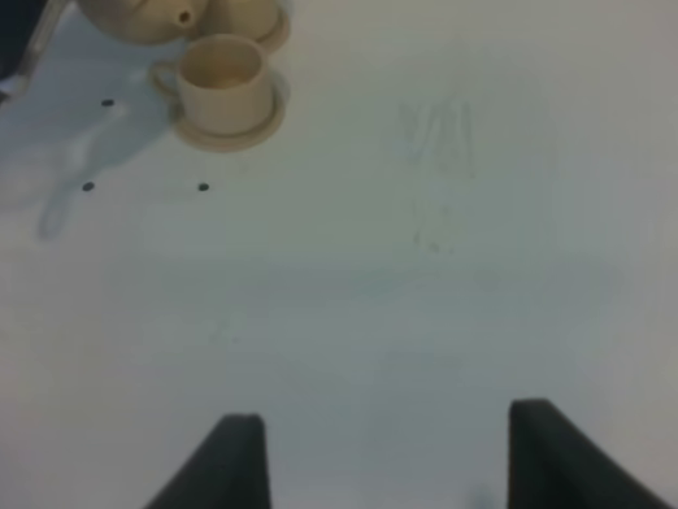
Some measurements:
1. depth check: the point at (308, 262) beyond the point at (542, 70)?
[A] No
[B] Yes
[A]
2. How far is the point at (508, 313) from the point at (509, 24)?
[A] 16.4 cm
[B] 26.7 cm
[B]
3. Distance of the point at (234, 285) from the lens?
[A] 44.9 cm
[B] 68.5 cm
[A]
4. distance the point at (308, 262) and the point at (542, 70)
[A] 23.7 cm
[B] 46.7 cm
[A]
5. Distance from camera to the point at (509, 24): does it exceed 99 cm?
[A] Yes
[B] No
[B]
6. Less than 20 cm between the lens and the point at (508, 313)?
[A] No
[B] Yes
[A]
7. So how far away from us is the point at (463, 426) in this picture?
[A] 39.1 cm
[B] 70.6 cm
[A]
